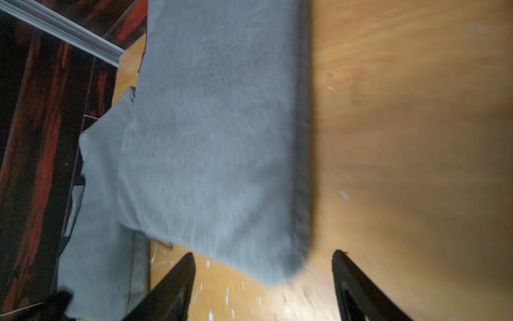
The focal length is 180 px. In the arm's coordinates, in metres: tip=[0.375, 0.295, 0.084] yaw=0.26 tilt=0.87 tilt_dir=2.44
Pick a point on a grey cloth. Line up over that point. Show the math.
Grey cloth: at (212, 177)
Where the gripper would land: (286, 248)
Error right in the image ≈ -0.067 m
Error up in the image ≈ 0.049 m
Image right, in the arm's axes = (cos(yaw), sin(yaw)) = (cos(0.26), sin(0.26)) = (0.966, 0.257)
Image up, in the arm's axes = (-sin(yaw), cos(yaw)) = (-0.257, 0.966)
Move = error right × image right + error up × image up = -0.067 × (0.966, 0.257) + 0.049 × (-0.257, 0.966) = (-0.077, 0.030) m
Target = tip + move = (0.375, 0.295) + (-0.077, 0.030) = (0.298, 0.325) m
Distance to move = √((-0.077)² + 0.030²) = 0.083 m
Lined up before moving (within 0.02 m)? 0.083 ≥ 0.02, so no
